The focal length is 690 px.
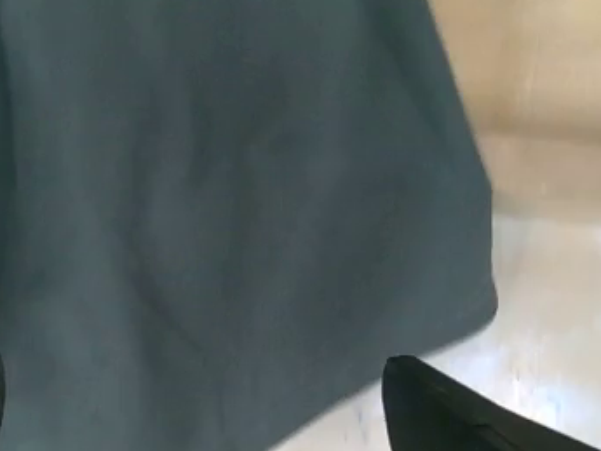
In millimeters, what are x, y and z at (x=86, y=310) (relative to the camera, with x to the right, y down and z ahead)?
(-68, 27, 209)

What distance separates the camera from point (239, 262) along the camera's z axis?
0.222m

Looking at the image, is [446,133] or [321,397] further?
[321,397]

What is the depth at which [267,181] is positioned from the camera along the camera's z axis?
220mm

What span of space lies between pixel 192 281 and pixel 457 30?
131 millimetres

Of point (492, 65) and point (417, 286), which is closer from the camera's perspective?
point (417, 286)

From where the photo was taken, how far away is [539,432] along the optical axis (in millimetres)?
102

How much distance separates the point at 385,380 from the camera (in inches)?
5.87

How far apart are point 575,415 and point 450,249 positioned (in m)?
0.077

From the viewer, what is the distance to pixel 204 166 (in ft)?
0.707

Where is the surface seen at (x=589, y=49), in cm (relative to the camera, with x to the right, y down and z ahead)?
(9.9, -6.0, 25.5)

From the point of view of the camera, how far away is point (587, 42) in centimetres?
25.5

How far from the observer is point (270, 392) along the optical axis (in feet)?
0.769

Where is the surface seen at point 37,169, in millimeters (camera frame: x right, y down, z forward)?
(-81, -17, 205)

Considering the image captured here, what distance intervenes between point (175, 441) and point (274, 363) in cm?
4.5

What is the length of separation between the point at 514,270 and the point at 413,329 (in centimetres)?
4.5

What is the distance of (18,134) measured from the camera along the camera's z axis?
0.669 feet

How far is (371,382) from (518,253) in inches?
2.71

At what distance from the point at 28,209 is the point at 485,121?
16.0 centimetres

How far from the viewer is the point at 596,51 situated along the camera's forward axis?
10.03 inches
